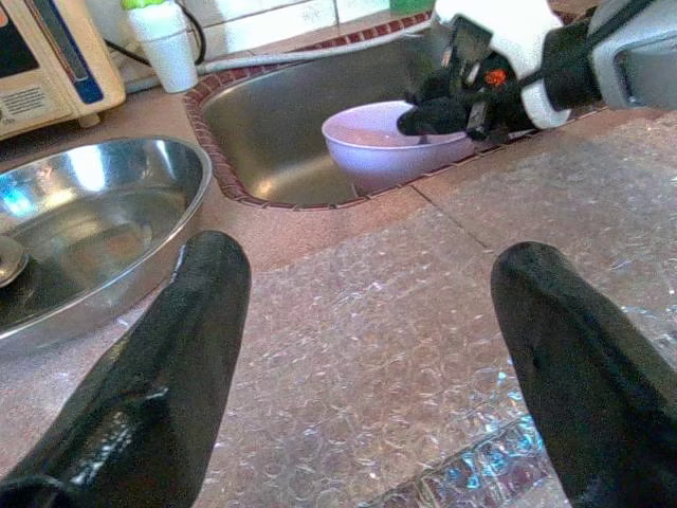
Does pixel <362, 140> or the bubble wrap at <402, 361> sit farther from the camera? pixel <362, 140>
Can you tell how far pixel <494, 392> is from the camera? 5.8 in
What depth does the camera see pixel <619, 181> at? 8.7 in
Depth reading at pixel <279, 256>? 8.7 in
Estimate how far from the lens pixel <20, 228> is. 10.4 in
Depth reading at pixel <490, 239>? 8.1 in
How far from the camera would you say pixel <589, 16> is? 8.2 in
Length of the straight line joining the bubble wrap at <402, 361> and pixel <589, 16>? 7.6 in
